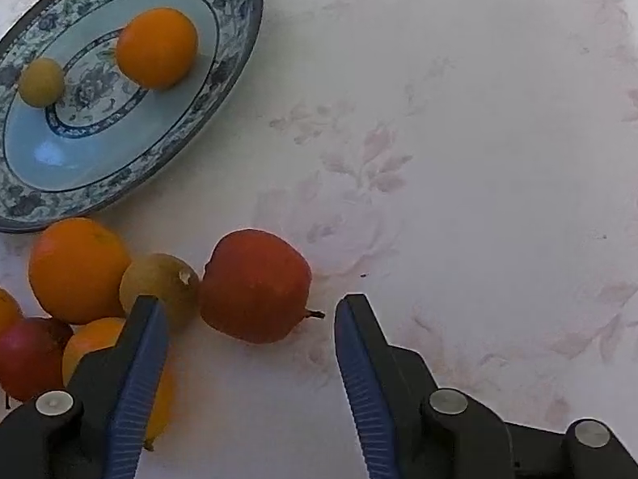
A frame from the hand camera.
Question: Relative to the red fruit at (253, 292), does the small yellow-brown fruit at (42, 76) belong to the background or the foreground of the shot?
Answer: the background

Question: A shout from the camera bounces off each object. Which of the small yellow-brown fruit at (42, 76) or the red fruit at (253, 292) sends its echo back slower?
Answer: the small yellow-brown fruit

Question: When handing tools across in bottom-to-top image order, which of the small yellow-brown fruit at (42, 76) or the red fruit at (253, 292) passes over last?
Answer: the small yellow-brown fruit

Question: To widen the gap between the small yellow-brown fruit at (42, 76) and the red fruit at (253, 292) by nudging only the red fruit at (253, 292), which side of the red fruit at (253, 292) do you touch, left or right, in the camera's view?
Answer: left

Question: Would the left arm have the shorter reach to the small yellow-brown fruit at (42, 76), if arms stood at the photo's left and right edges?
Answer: yes

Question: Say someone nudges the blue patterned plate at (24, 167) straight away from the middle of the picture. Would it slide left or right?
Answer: left

